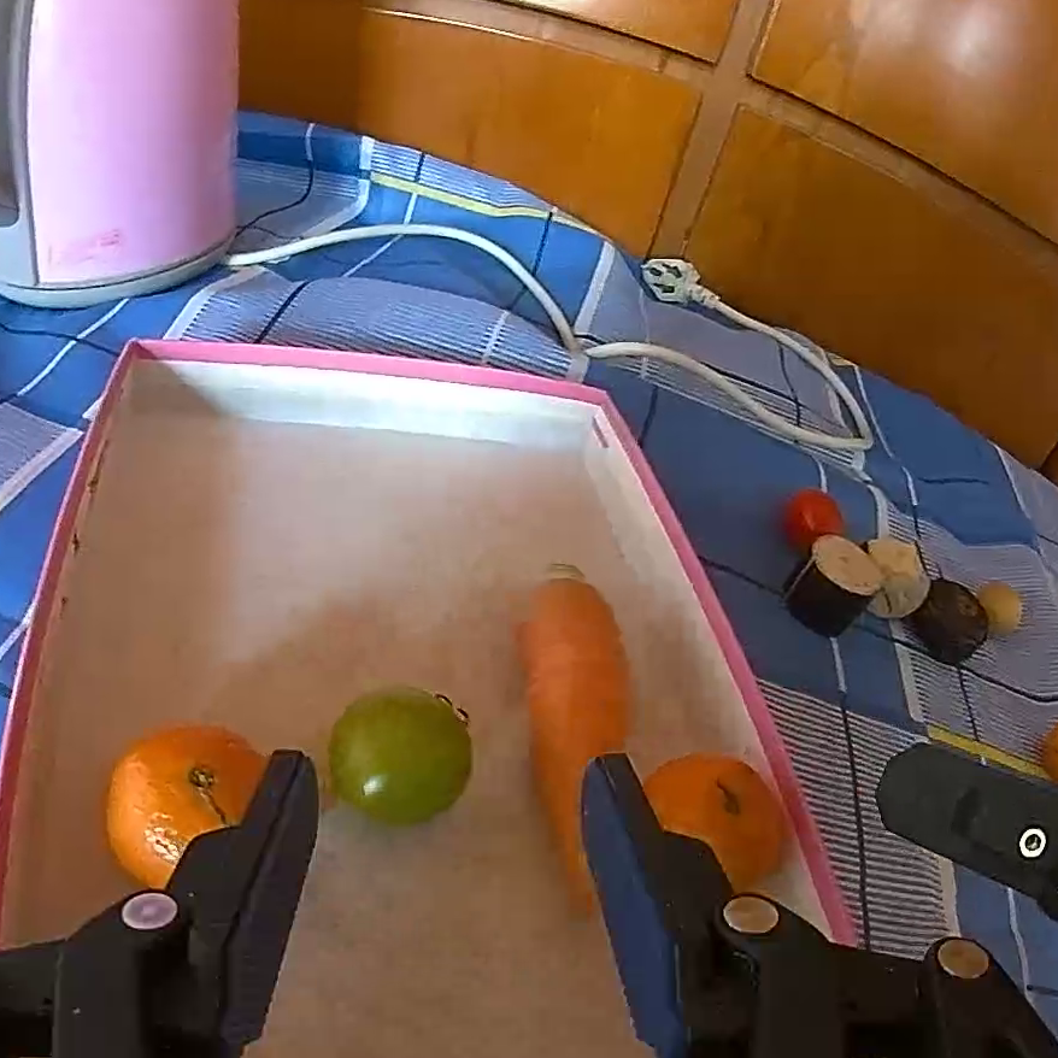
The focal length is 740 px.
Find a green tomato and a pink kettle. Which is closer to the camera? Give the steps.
Green tomato: at (399, 757), depth ≈ 15.6 cm
Pink kettle: at (90, 60), depth ≈ 22.6 cm
Comparison: 15.6 < 22.6
Answer: green tomato
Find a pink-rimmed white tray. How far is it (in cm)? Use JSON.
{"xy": [59, 577], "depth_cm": 17.3}
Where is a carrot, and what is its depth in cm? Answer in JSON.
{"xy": [572, 688], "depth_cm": 18.9}
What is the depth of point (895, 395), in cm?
43.1
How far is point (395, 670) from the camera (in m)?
0.206
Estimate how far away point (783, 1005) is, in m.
0.060
